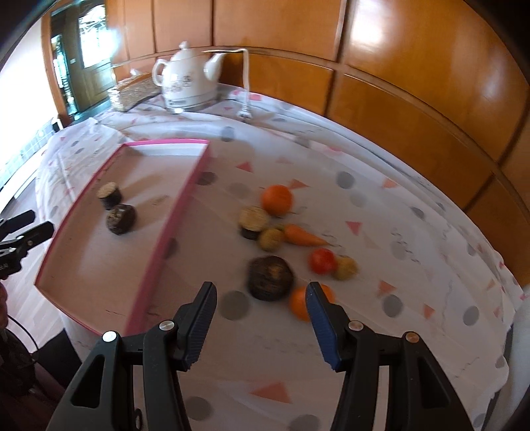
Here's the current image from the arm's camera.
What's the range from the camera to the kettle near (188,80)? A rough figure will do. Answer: 37 centimetres.
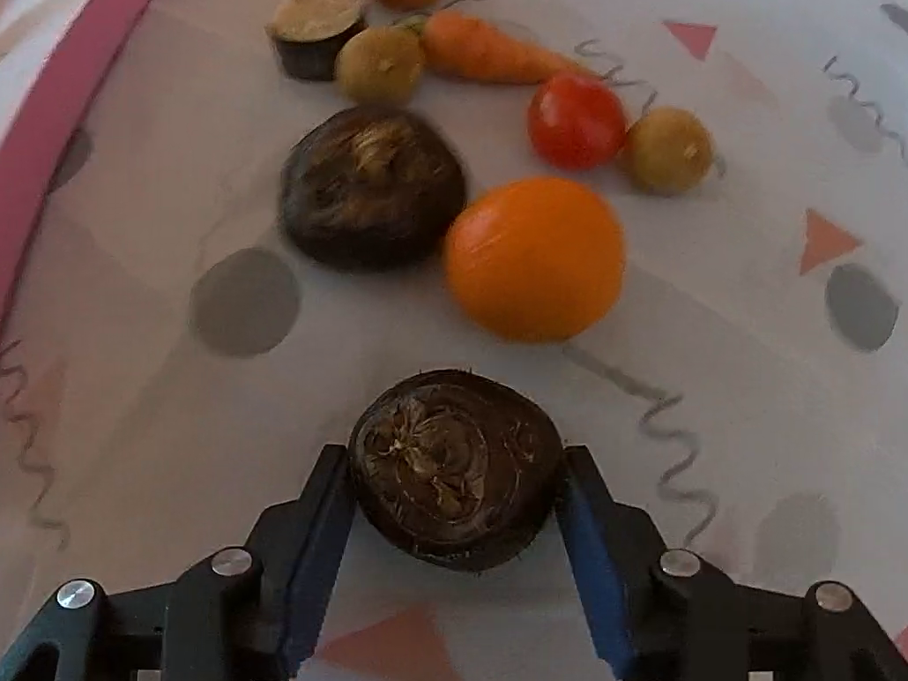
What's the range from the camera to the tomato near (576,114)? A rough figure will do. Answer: 14 centimetres.
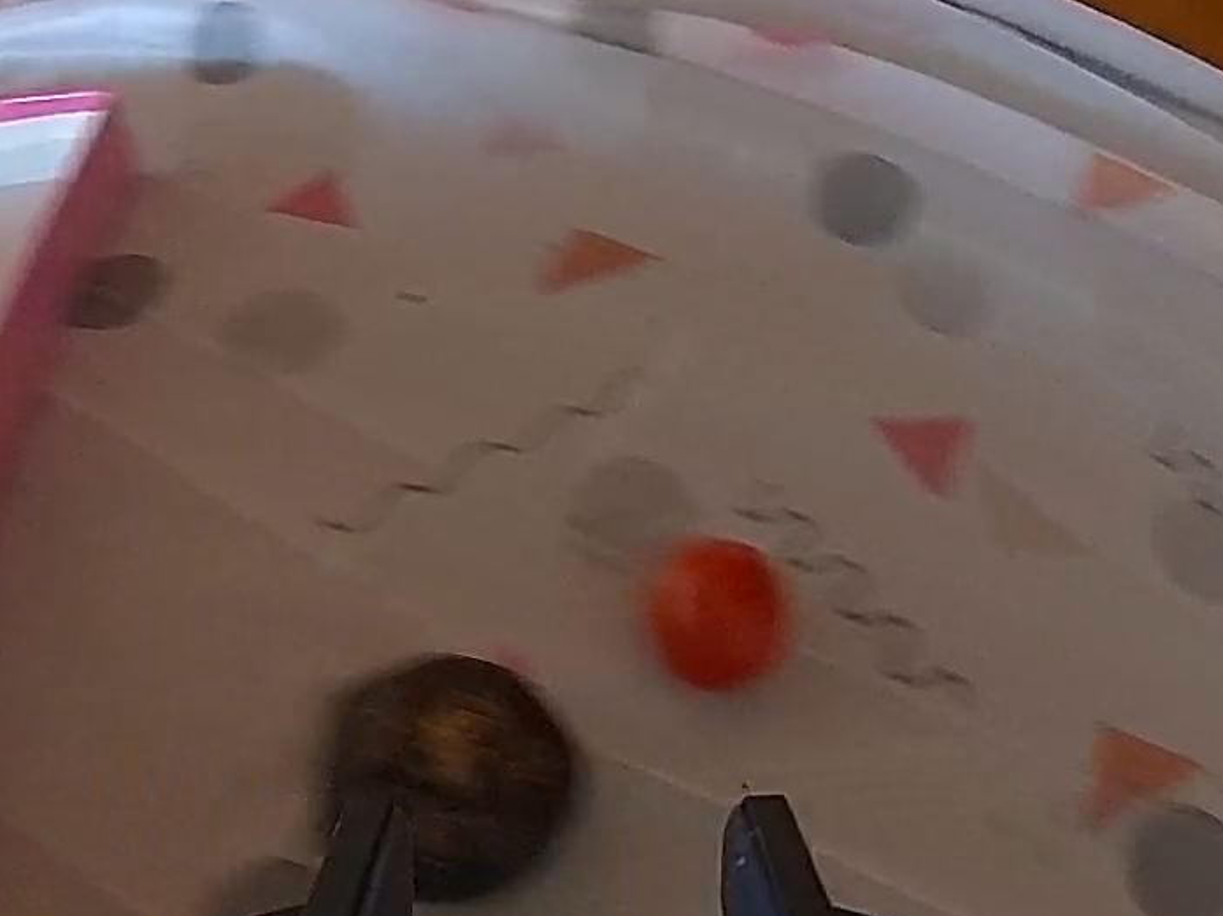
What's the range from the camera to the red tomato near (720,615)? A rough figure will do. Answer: 21 centimetres.
